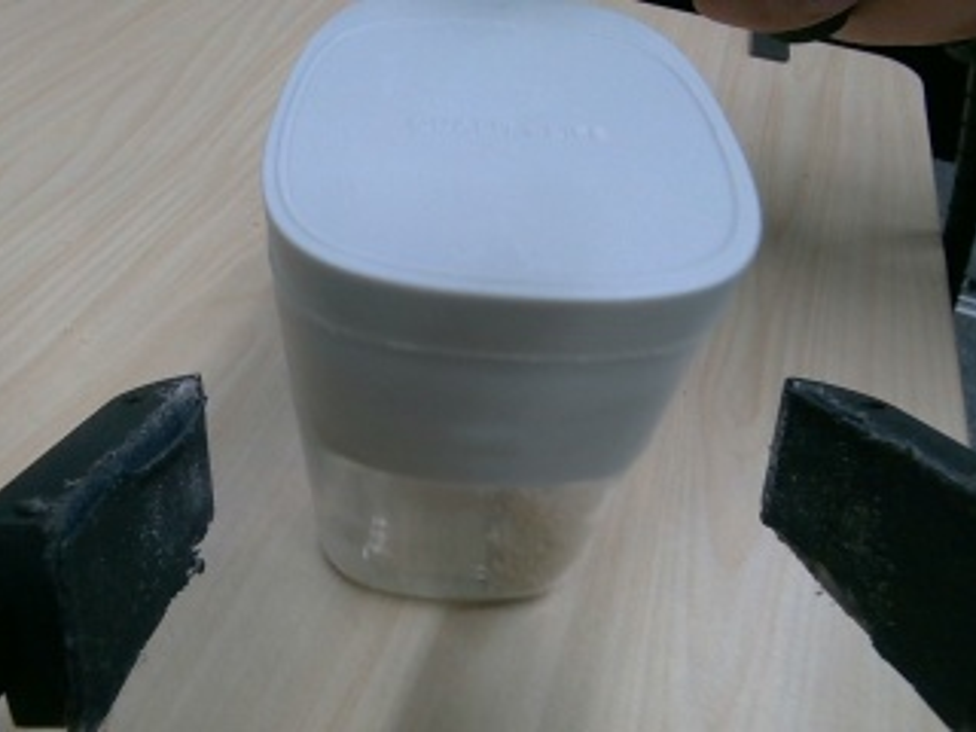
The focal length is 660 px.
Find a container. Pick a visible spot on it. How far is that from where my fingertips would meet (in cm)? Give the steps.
Where the fingertips would meet: at (490, 403), depth ≈ 11.2 cm
Container: at (513, 199), depth ≈ 9.2 cm
Ahead = object depth - fingertip depth = 9.2 - 11.2 = -2.0 cm
Right of the fingertips ≈ 0.1 cm
Down from the fingertips ≈ -3.0 cm
Distance = √(ahead² + right² + down²) = √((-2.0)² + 0.1² + (-3.0)²) = 3.6 cm
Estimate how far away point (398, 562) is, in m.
0.154
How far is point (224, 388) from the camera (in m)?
0.208
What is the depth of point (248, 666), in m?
0.157
